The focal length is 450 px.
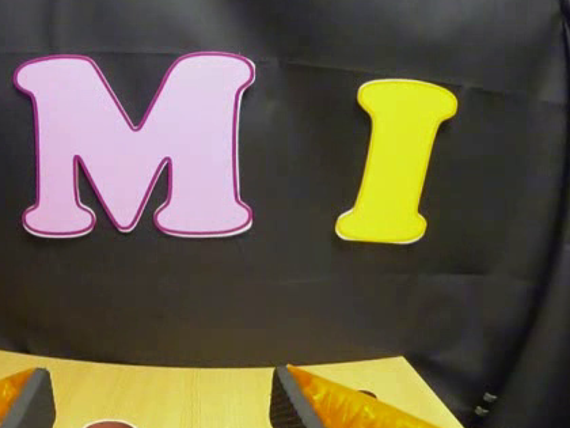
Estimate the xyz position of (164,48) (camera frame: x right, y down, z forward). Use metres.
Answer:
(-0.159, -0.264, 0.554)

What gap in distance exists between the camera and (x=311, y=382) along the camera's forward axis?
13.9cm

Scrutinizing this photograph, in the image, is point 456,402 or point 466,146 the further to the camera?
point 456,402

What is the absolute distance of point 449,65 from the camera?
2.096ft

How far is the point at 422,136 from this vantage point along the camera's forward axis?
2.190ft

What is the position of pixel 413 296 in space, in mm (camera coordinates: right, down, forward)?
(242, 171, 769)

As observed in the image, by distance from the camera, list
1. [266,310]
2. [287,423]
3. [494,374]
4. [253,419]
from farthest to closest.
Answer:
[494,374], [266,310], [253,419], [287,423]

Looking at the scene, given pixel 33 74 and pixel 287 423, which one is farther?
pixel 33 74

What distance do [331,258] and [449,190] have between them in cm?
23.8

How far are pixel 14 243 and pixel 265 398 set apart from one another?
512 mm

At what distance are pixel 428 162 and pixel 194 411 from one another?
578 mm

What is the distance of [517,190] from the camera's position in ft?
2.400

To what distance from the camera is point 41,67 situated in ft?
1.707

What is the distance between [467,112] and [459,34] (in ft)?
0.466

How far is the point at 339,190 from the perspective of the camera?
0.675m

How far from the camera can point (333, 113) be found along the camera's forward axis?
632mm

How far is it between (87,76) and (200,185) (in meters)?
0.246

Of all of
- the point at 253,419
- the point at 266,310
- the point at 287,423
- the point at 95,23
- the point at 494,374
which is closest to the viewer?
the point at 287,423

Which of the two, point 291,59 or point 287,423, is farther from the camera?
point 291,59

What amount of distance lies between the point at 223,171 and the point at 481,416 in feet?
2.904

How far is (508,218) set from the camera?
0.746 metres

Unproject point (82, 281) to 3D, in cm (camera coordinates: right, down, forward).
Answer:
(-32.6, 13.4, 65.4)

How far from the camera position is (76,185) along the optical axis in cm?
59.3
